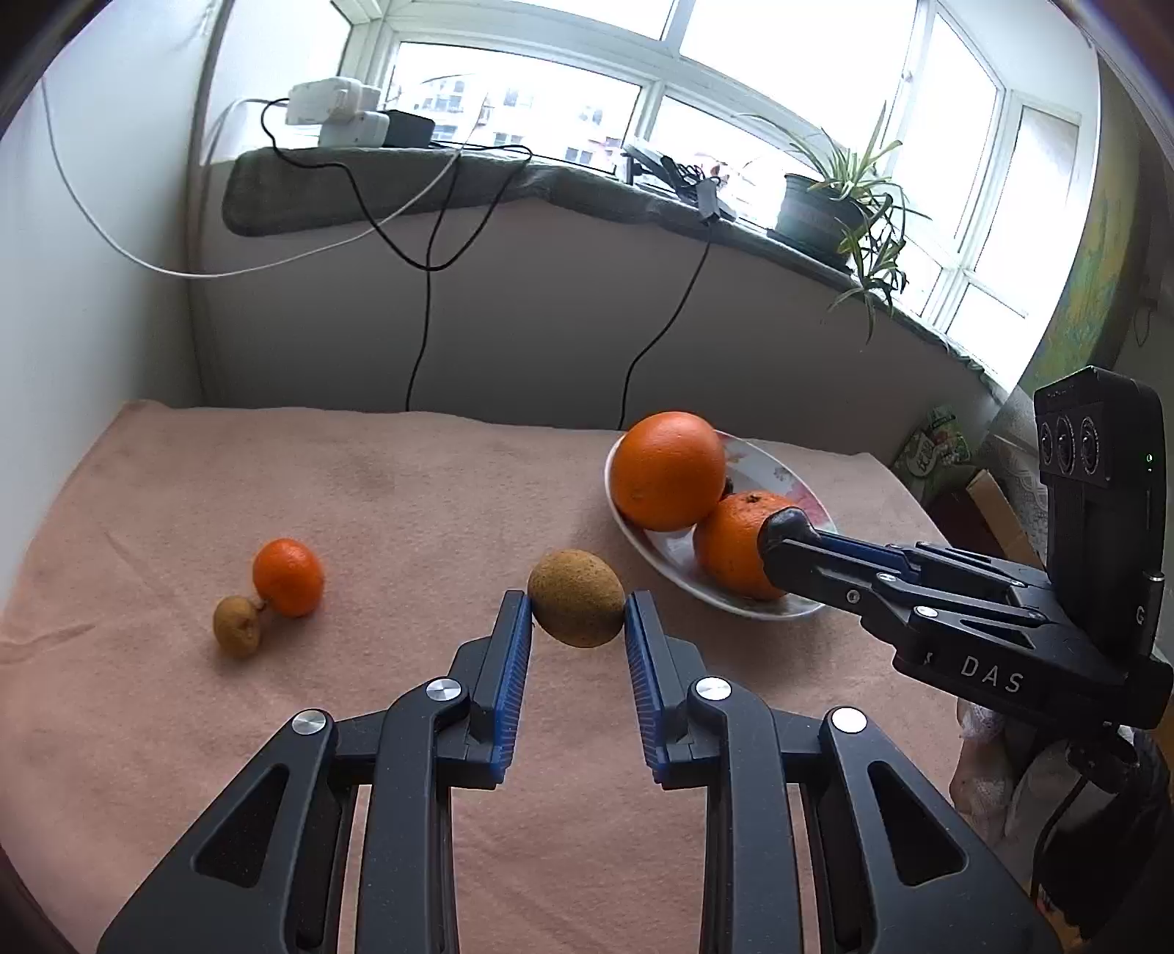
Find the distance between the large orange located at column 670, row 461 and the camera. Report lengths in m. Around 0.226m
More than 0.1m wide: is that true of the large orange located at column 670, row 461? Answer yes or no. No
